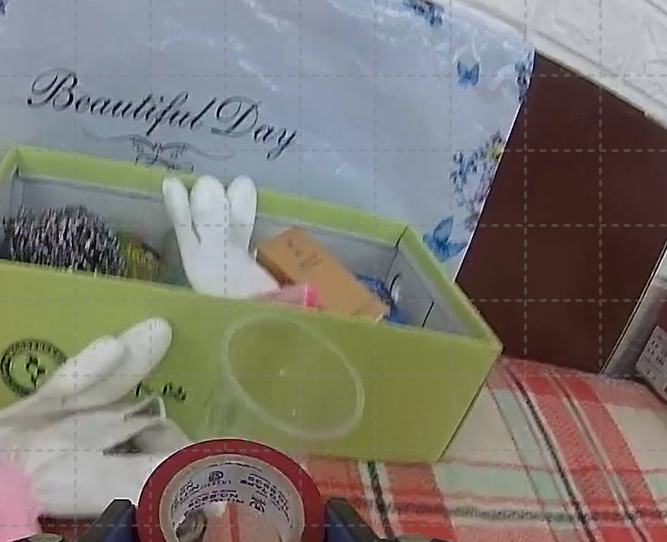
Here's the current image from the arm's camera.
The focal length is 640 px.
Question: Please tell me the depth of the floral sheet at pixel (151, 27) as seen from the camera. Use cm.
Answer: 35.5 centimetres

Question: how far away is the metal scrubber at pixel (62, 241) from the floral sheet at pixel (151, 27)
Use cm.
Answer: 14.4 centimetres

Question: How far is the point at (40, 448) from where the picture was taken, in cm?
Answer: 23.1 centimetres

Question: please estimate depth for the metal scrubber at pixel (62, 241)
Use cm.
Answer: 30.9 centimetres

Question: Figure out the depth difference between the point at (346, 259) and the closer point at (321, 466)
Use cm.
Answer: 12.4 centimetres

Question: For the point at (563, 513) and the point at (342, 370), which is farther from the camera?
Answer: The point at (563, 513)

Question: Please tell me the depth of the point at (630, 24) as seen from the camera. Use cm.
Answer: 45.5 centimetres

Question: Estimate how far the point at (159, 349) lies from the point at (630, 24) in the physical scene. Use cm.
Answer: 44.6 centimetres

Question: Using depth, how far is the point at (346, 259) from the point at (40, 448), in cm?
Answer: 26.8 centimetres

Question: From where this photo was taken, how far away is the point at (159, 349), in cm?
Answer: 26.1 centimetres

